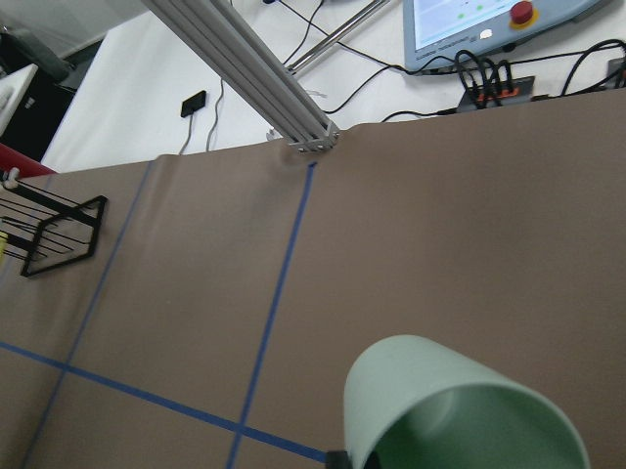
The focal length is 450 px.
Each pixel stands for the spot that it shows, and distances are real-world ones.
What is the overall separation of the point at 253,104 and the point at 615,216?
38.6 centimetres

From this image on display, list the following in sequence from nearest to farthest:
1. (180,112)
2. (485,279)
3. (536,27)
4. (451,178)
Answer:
(485,279), (451,178), (536,27), (180,112)

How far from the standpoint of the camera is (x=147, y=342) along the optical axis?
0.55 meters

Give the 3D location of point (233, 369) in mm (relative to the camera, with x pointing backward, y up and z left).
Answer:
(-488, -148, 86)

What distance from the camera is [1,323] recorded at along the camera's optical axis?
675mm

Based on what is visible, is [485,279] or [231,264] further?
[231,264]

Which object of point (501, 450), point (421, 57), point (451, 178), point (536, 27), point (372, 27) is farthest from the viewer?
point (372, 27)

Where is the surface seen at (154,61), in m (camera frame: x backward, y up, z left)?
(-1.052, 0.402, 0.371)

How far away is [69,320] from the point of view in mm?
620

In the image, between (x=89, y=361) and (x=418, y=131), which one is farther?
(x=89, y=361)

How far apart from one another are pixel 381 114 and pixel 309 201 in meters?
0.22

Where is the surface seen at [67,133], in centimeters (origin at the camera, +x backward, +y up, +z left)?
(-105.9, 23.4, 57.9)

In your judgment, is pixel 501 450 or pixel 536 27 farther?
pixel 536 27

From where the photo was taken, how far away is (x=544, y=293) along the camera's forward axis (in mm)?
400

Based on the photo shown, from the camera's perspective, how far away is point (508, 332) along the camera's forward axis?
39.7 centimetres

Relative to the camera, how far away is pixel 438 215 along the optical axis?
47.2 centimetres

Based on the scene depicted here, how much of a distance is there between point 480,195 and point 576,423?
221mm

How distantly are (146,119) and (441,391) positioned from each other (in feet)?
3.09

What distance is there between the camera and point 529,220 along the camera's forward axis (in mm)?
433

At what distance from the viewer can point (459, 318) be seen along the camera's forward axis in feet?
1.37

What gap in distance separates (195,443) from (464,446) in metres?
0.35

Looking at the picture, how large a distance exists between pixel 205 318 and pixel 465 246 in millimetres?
303

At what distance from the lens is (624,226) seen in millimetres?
397
